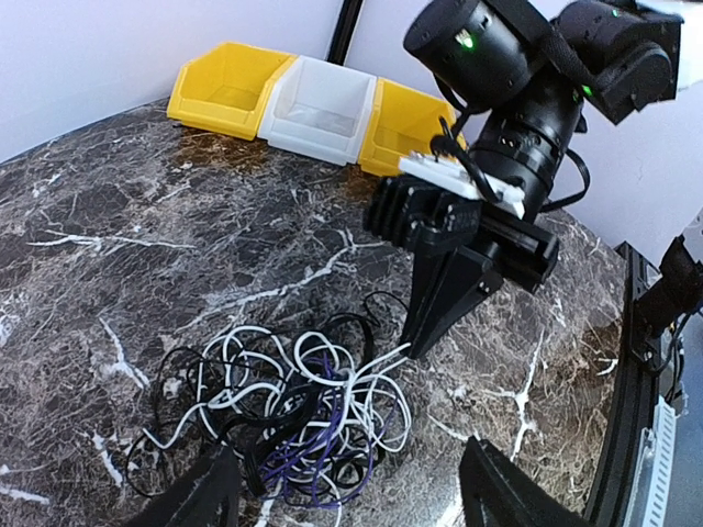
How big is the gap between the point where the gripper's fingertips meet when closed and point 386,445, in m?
0.17

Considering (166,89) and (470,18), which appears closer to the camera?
(470,18)

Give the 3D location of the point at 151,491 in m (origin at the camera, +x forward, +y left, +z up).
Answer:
(0.185, 0.120, -0.141)

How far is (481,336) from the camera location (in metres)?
0.34

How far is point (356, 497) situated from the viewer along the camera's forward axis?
0.714 ft

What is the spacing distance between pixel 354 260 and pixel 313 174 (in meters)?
0.14

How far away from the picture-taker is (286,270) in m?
0.33

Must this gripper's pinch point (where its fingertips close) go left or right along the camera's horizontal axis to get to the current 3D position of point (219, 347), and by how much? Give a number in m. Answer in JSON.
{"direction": "left", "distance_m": 0.094}

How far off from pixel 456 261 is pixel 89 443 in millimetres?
257

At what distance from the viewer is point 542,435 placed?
280 mm

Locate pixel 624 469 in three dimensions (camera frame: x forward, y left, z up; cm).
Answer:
(26.7, -28.5, -20.6)

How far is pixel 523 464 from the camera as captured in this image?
25.8 cm

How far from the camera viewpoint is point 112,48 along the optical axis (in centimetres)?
38.3

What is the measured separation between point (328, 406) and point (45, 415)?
0.20 metres

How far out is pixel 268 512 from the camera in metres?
0.20

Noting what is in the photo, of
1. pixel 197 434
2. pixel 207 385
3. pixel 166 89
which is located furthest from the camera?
pixel 166 89

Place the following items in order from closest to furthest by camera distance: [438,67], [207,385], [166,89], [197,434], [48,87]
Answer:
[438,67], [197,434], [207,385], [48,87], [166,89]

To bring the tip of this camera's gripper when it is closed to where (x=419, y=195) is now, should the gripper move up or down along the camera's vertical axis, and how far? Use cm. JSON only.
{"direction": "up", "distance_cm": 7.9}

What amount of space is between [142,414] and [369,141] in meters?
0.36

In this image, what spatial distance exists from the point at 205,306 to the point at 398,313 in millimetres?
165

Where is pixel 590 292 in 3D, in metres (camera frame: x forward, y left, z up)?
(0.439, -0.339, -0.037)

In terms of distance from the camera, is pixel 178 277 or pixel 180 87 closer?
pixel 178 277

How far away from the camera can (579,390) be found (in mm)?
323

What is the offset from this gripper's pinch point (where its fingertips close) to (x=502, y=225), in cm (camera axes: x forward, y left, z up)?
(9.5, -8.2, 7.5)

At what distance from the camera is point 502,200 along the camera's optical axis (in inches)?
7.17

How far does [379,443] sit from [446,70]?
0.788 ft
